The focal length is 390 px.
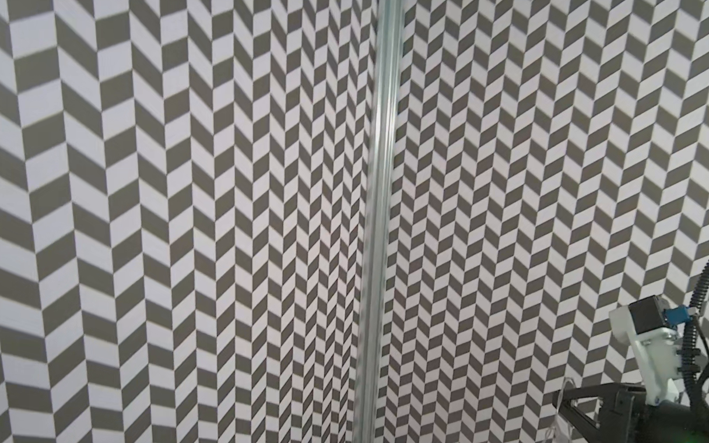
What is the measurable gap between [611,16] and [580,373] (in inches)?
18.06

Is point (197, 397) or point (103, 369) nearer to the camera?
point (103, 369)

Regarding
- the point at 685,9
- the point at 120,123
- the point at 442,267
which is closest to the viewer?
the point at 120,123

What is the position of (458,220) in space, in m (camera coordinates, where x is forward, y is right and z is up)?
(0.628, 0.169, -0.001)

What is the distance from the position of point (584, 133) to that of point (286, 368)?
1.675 ft

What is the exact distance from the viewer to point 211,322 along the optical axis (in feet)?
1.395

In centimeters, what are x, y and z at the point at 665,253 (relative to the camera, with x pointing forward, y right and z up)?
(49.4, 40.5, -4.0)

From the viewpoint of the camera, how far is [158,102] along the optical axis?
1.182ft

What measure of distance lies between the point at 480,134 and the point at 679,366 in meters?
0.388

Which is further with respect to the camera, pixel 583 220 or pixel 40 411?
pixel 583 220

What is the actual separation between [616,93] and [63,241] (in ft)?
2.045

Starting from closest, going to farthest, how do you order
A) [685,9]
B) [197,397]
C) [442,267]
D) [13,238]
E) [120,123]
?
1. [13,238]
2. [120,123]
3. [197,397]
4. [685,9]
5. [442,267]

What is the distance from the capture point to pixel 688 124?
0.478 meters

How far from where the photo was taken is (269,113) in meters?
0.471

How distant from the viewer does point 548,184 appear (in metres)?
0.562

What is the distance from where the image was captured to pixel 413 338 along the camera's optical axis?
673mm

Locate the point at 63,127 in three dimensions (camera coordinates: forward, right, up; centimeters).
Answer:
(30.3, -21.3, 6.3)

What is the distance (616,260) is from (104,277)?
0.601m

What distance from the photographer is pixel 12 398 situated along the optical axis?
0.930ft

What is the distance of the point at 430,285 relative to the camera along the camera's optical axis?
0.656 meters

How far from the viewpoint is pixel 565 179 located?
1.805 ft

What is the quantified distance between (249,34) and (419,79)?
0.302 meters

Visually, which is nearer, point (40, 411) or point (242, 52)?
point (40, 411)
